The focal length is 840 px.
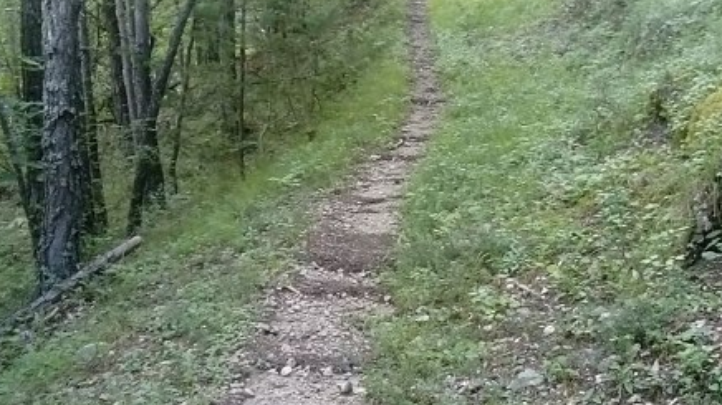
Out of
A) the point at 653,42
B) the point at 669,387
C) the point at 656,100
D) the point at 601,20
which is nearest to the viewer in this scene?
the point at 669,387

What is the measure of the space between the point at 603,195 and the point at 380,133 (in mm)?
6248

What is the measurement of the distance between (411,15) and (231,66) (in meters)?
10.7

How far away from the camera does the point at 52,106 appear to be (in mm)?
9387

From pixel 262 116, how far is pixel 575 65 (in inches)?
236

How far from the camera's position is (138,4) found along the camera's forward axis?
1232cm

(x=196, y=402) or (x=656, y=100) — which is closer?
(x=196, y=402)

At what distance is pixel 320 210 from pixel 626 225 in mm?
4282

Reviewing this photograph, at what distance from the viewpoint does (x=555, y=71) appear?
14.1 meters

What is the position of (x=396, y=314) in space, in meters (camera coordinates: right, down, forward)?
(0.31, 0.96, 7.27)

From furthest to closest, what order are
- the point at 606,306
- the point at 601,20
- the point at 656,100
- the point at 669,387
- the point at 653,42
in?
the point at 601,20
the point at 653,42
the point at 656,100
the point at 606,306
the point at 669,387

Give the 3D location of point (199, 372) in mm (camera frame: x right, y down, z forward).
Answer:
(-1228, 1297, 6532)

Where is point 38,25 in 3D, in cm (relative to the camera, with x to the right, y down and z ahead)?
(-446, -246, 1179)

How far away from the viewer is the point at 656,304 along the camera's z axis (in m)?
5.66

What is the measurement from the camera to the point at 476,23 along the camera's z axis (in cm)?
2094

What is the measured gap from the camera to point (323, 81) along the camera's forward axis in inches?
673

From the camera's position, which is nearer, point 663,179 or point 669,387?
point 669,387

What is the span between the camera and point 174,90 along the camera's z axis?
1693 centimetres

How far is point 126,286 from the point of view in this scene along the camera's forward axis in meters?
8.98

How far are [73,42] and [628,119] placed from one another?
6.24m

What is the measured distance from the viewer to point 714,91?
7.95 metres

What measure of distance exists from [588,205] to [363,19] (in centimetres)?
1510

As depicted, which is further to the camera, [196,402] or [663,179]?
[663,179]
